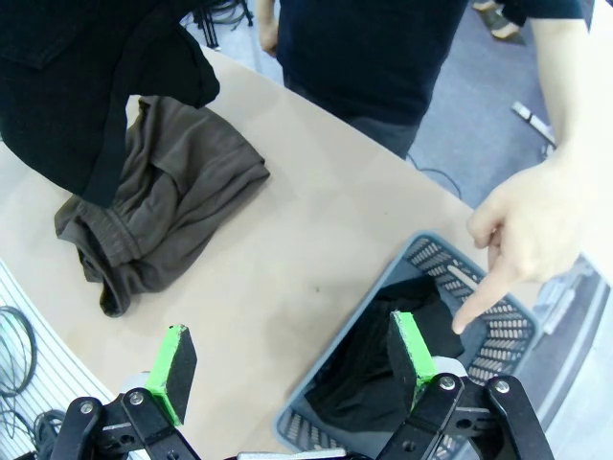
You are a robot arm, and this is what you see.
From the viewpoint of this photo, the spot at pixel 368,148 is 22.0 inches away.
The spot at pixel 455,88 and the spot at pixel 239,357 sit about 68.2 inches from each other.
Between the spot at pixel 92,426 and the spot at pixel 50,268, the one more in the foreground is the spot at pixel 92,426.
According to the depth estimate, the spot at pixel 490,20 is 68.3 inches from the camera.
